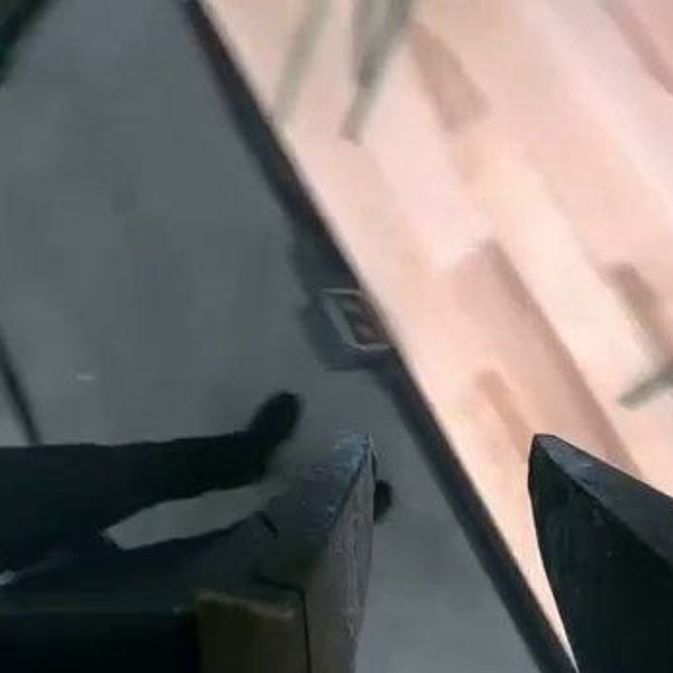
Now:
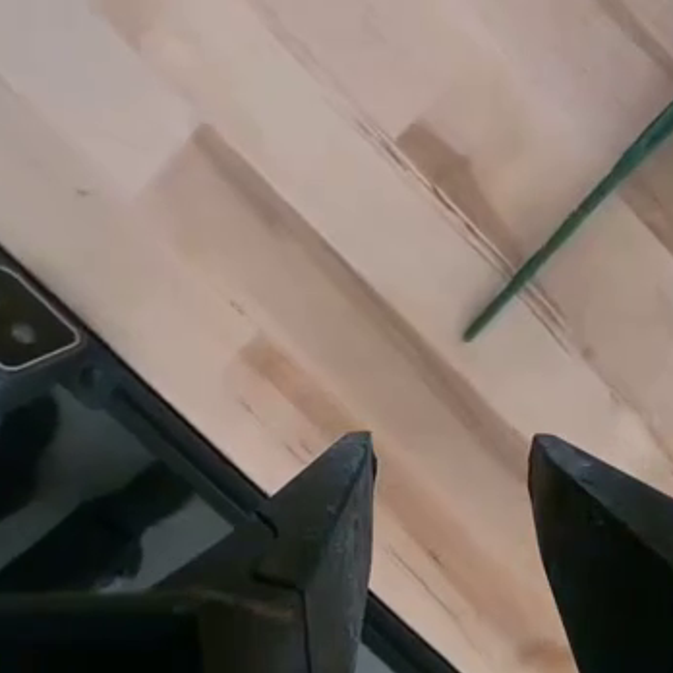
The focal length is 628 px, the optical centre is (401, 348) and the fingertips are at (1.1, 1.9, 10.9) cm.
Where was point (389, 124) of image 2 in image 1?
[605, 260]
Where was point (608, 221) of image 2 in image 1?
out of view
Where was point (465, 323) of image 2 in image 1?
[623, 393]
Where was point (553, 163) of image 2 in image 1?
out of view
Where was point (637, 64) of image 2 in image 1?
out of view
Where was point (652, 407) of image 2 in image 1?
out of view
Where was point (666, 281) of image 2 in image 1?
out of view
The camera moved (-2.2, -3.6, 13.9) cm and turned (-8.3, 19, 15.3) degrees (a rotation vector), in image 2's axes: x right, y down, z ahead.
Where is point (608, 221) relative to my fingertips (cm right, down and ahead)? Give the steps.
Same point in image 1: out of view, so can't triangulate
Estimated depth ≈ 23.0 cm
Right of the camera = (x - centre x) · depth / focal length = (608 - 401) · 23.0 / 628 = 7.6 cm
Down from the camera = (y - centre y) · depth / focal length = (221 - 348) · 23.0 / 628 = -4.7 cm
From the fingertips = (right, down, depth) - fingertips = (7.6, -4.7, 23.0) - (1.1, 1.9, 10.9) = (6.5, -6.6, 12.1) cm
If I closed now, would that point be between the fingertips? no
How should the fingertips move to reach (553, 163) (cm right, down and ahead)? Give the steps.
Same point in image 1: out of view, so can't triangulate
Estimated depth ≈ 22.7 cm
Right of the camera = (x - centre x) · depth / focal length = (553 - 401) · 22.7 / 628 = 5.5 cm
Down from the camera = (y - centre y) · depth / focal length = (163 - 348) · 22.7 / 628 = -6.7 cm
From the fingertips = (right, down, depth) - fingertips = (5.5, -6.7, 22.7) - (1.1, 1.9, 10.9) = (4.4, -8.6, 11.8) cm
If I closed now, would that point be between the fingertips? no
